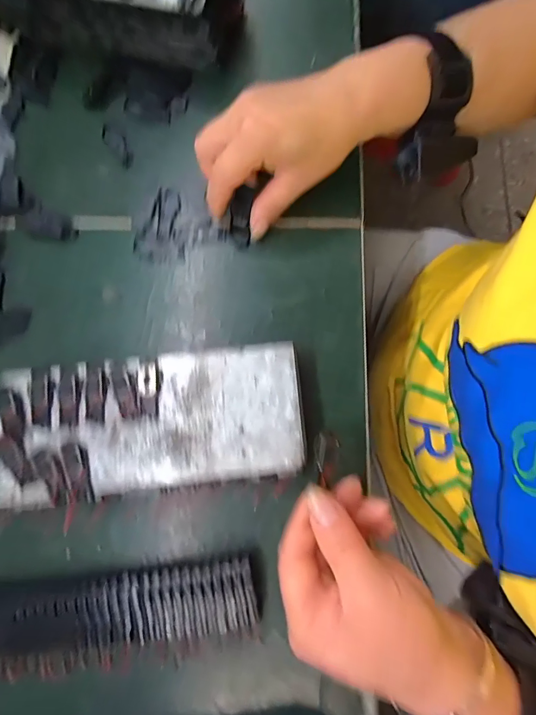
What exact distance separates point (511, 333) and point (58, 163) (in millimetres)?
362

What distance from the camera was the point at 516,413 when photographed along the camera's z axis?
222 mm

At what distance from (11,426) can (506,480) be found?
0.307m

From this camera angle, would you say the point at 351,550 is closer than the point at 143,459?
Yes

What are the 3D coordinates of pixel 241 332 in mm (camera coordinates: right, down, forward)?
(-19, -21, 302)

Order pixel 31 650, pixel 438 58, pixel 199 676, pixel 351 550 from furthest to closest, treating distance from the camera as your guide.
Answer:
pixel 199 676, pixel 31 650, pixel 438 58, pixel 351 550

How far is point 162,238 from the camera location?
31.4cm

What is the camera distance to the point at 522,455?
217mm

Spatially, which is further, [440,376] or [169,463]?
[440,376]

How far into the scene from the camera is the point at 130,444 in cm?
26.7

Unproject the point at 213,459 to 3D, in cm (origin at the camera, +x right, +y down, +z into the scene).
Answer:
(-3.3, 6.2, 26.1)

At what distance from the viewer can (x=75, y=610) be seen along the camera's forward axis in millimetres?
277

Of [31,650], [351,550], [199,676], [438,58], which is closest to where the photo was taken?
[351,550]

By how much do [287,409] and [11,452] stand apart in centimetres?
17.6

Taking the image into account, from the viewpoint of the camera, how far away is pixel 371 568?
8.00 inches

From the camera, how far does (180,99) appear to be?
1.053ft

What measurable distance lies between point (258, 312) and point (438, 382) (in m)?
0.155

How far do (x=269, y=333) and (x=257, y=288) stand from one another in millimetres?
37

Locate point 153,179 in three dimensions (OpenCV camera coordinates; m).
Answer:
(-0.091, -0.146, 0.316)

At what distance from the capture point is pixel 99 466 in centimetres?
26.7

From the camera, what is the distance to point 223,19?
30.2cm

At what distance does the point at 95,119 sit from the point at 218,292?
0.604 ft

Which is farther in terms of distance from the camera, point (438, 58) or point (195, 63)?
point (195, 63)
